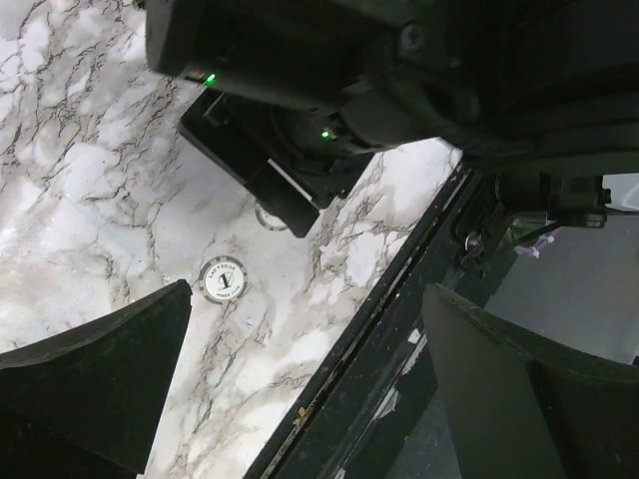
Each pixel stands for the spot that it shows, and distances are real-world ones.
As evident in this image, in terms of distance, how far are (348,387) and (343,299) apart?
0.093 metres

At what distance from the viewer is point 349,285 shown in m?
0.387

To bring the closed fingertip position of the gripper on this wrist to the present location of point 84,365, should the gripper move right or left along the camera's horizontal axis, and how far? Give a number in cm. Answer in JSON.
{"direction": "left", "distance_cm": 4.6}

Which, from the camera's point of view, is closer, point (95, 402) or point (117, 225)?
point (95, 402)

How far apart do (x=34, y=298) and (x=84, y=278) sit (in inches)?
1.27

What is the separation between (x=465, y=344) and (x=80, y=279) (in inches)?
10.72

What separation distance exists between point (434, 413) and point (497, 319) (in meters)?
0.401

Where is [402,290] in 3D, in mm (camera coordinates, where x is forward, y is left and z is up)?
(422, -87, -50)

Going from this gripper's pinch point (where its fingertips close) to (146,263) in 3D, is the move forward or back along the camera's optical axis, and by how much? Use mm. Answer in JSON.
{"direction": "forward", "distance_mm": 148}

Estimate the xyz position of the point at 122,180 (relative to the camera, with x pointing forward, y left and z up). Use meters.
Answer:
(0.285, 0.147, 0.047)

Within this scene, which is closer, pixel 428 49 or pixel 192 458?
pixel 428 49

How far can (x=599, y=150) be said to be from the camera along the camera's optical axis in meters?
0.092

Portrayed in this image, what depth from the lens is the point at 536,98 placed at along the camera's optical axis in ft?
0.312

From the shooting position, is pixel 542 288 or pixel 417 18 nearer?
pixel 417 18

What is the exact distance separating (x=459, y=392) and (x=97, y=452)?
3.73 inches

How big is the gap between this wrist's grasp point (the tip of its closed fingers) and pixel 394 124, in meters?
0.072

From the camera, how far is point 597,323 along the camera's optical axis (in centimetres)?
60.7

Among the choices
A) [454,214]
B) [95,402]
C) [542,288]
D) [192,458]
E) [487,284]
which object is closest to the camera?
[95,402]

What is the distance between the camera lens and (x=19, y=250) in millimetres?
259

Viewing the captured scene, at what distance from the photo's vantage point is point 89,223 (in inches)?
10.92

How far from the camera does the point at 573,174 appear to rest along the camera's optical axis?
0.381ft

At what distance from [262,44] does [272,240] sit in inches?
9.69

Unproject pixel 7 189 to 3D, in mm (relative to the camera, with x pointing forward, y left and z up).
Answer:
(254, 207, 36)

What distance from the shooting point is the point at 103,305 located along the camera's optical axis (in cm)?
28.6

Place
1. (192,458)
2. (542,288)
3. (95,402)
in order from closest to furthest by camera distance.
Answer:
(95,402)
(192,458)
(542,288)

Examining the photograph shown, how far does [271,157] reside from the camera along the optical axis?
21.6 centimetres

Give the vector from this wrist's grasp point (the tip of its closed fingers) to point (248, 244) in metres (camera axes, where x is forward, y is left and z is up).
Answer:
(0.185, 0.057, 0.018)
